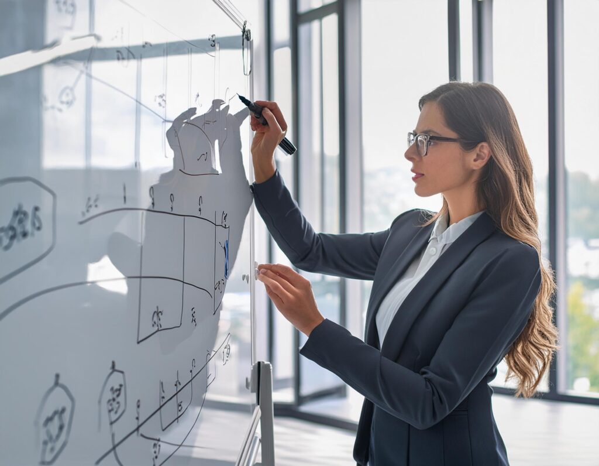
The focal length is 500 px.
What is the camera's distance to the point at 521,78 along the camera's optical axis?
3.03 metres

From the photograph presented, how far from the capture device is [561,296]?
2.93 meters

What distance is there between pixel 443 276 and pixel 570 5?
261 cm

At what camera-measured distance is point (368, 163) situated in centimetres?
317

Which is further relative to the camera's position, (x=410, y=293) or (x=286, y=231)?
(x=286, y=231)

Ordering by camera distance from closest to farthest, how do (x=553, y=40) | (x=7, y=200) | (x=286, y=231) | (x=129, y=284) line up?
(x=7, y=200) < (x=129, y=284) < (x=286, y=231) < (x=553, y=40)

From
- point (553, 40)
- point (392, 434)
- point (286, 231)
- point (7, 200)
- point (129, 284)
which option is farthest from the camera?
point (553, 40)

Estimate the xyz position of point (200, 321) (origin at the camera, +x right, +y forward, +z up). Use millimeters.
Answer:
(-160, 809, -142)

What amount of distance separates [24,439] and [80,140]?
0.27 m

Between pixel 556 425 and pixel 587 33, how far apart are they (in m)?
2.18

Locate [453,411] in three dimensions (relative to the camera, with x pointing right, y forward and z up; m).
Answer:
(0.32, 1.04, -0.37)

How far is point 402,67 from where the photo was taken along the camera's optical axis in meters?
3.09

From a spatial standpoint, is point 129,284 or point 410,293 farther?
point 410,293

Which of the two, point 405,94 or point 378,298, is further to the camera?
point 405,94

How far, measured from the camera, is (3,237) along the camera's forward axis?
1.27 ft

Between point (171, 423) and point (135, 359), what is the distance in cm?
15

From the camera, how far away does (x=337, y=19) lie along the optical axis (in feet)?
9.95

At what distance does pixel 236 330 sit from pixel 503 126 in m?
0.75

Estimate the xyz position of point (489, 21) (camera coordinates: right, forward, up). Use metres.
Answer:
(1.16, 3.05, 1.29)

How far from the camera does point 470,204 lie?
3.83 ft

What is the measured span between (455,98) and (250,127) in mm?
478

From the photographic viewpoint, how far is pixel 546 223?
9.81 ft

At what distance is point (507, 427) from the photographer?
2635 millimetres
